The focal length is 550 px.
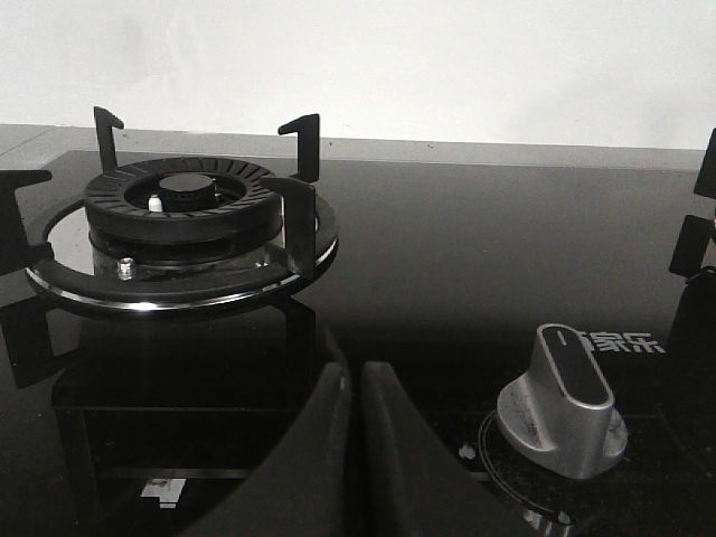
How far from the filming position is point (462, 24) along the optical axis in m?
0.537

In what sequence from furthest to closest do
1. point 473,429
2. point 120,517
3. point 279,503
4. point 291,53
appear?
point 291,53, point 473,429, point 120,517, point 279,503

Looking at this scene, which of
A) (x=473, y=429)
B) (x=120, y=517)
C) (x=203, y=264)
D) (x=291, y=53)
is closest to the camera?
(x=120, y=517)

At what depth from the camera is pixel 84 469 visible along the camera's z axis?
180 millimetres

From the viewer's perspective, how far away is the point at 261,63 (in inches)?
21.53

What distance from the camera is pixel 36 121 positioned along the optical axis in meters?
0.568

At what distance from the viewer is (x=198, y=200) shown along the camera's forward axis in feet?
1.033

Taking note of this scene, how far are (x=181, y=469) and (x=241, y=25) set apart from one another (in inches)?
17.87

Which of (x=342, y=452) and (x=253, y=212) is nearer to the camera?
(x=342, y=452)

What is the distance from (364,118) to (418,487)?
533 mm

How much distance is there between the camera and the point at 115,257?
0.959 feet

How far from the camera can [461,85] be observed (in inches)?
22.14

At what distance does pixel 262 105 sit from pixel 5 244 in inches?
13.43

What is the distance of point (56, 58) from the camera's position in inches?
21.27

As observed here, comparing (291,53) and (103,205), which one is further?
(291,53)

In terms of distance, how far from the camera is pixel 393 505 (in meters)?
0.064

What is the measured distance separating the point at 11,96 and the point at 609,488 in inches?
24.11

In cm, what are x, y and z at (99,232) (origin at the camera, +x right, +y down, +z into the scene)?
(-13.9, -0.8, 29.8)

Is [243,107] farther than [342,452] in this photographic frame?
Yes

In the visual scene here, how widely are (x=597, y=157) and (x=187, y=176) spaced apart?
0.407m

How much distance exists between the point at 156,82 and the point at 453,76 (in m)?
0.298

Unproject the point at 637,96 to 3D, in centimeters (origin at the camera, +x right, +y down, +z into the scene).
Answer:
(28.7, -15.4, 57.4)

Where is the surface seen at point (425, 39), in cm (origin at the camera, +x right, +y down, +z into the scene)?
(6.5, -20.2, 54.2)
